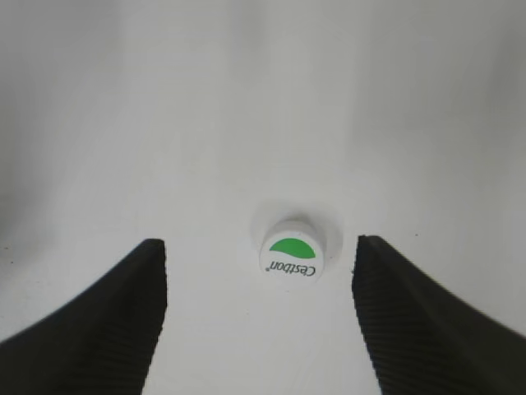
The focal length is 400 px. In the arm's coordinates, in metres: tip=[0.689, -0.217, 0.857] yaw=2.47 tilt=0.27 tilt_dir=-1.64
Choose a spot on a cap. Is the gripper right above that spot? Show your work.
Cap: at (292, 256)
Spot straight below the gripper: (280, 207)
Error right in the image ~ 0.006 m
Error up in the image ~ -0.021 m
Image right, in the arm's axes = (cos(yaw), sin(yaw)) = (cos(2.47), sin(2.47)) = (-0.783, 0.622)
Image up, in the arm's axes = (-sin(yaw), cos(yaw)) = (-0.622, -0.783)
Move = error right * image right + error up * image up = 0.006 * (-0.783, 0.622) + (-0.021) * (-0.622, -0.783) = (0.008, 0.020) m
Target = tip + move = (0.689, -0.217) + (0.008, 0.020) = (0.697, -0.197) m
Distance to move = sqrt(0.008**2 + 0.020**2) = 0.022 m
Lined up (within 0.02 m)? 0.022 >= 0.02, so no
